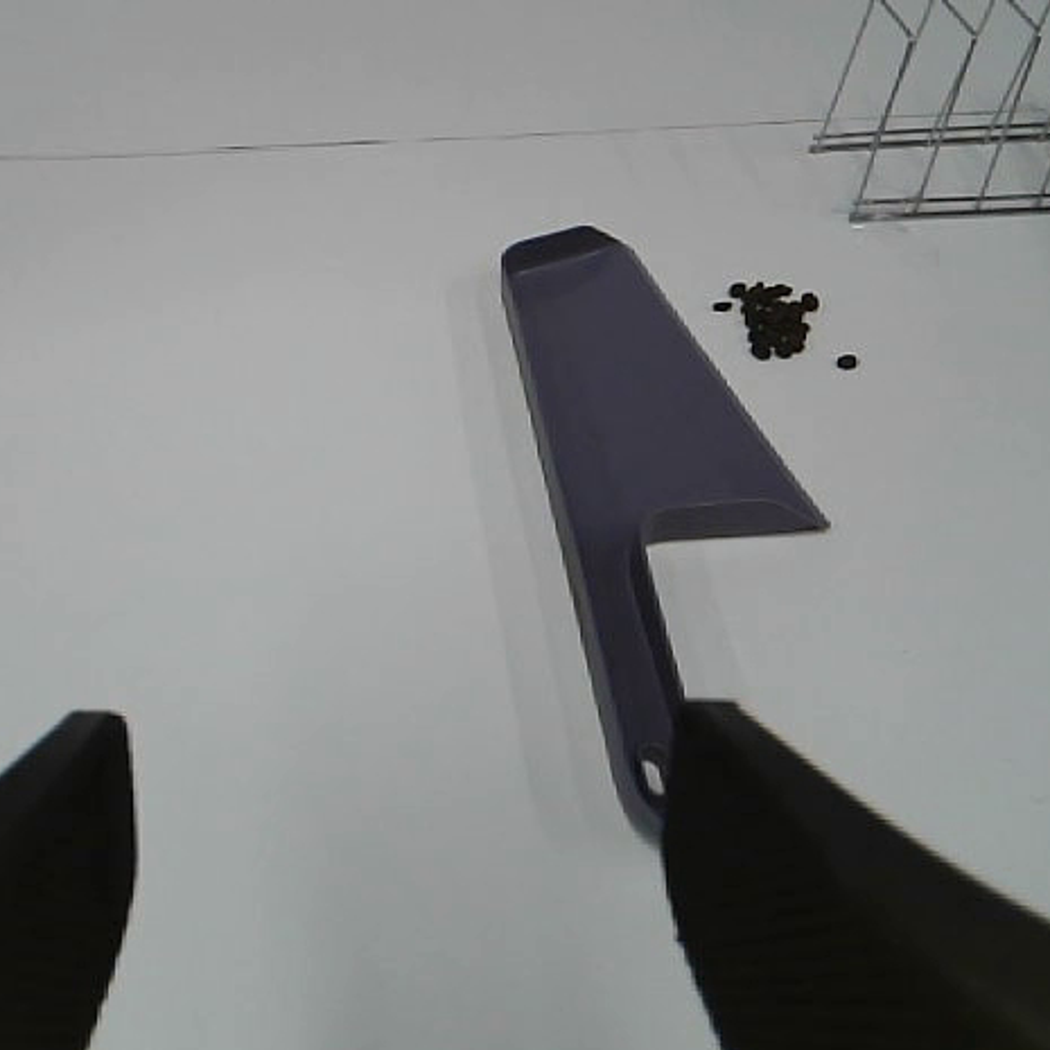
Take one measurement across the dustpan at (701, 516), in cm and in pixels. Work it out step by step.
Physical size ≈ 11.4 cm
Endpoints: (564, 548), (806, 492)
Apparent size = √((806 − 564)² + (548 − 492)²) = 248 px
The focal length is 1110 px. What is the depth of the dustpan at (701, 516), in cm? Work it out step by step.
Distance = focal length × physical size ÷ apparent size = 1110 × 11.4 ÷ 248 = 51.0 cm
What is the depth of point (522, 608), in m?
0.453
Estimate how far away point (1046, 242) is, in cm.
61.8
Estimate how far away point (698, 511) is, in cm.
48.5
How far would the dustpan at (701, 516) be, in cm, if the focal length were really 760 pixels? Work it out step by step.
Distance = focal length × physical size ÷ apparent size = 760 × 11.4 ÷ 248 = 34.9 cm
